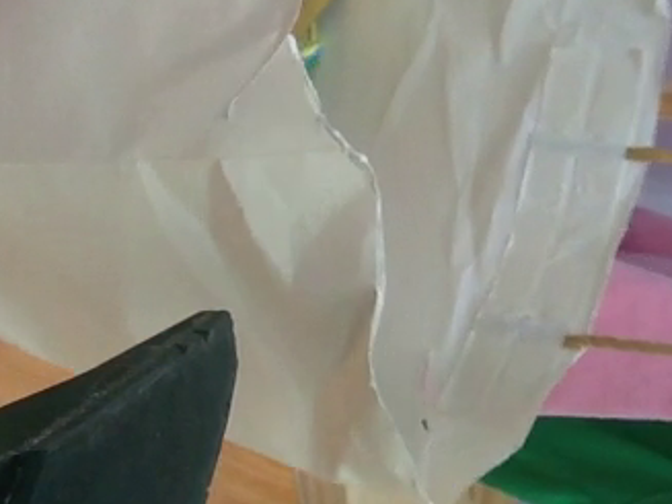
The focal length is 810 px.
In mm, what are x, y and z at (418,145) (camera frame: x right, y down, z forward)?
(37, -48, 361)

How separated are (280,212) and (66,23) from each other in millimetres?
76

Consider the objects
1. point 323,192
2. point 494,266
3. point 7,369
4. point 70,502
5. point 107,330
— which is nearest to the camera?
point 70,502

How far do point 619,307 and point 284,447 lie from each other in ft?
0.51

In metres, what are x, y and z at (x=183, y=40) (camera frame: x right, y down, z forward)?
(-0.034, -0.048, 0.189)

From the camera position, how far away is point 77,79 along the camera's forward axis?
0.21 metres

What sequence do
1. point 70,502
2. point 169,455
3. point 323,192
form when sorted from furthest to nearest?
point 323,192, point 169,455, point 70,502

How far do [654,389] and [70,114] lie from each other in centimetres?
23.3

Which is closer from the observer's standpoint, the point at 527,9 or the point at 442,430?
the point at 442,430

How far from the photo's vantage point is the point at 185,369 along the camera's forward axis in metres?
0.13

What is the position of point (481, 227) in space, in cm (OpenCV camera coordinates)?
(5.9, -1.0, 32.2)

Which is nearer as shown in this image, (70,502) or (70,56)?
(70,502)

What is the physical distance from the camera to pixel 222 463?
0.57 meters

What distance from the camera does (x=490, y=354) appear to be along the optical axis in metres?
0.29

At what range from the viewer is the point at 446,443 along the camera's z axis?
0.27m

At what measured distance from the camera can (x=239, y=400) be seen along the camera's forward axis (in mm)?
254

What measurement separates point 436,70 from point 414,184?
0.05 metres

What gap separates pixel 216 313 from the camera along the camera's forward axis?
0.528 feet

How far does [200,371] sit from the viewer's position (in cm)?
13.8

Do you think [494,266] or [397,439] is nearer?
[397,439]

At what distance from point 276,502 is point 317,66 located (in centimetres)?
34.6

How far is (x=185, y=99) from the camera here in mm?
190

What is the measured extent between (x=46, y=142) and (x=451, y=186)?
0.560 ft
